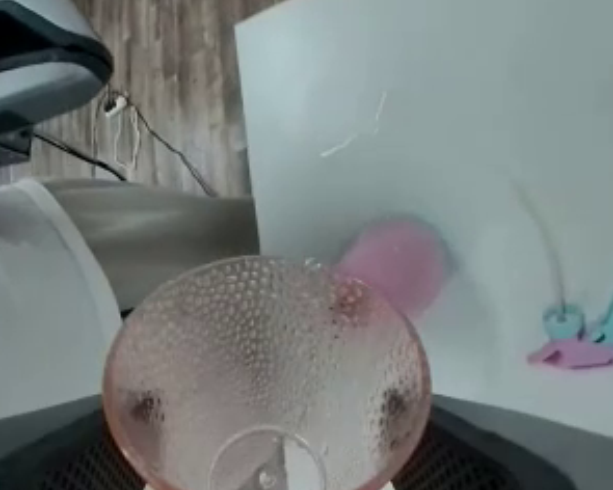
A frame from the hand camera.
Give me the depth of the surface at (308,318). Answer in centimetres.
9.8cm

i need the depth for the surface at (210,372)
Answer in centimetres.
9.8cm

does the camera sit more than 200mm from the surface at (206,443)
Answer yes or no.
No

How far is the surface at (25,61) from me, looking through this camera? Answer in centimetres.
9.1cm

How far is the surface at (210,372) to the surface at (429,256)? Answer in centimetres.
17.2cm

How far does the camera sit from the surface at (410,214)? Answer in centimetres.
28.5cm

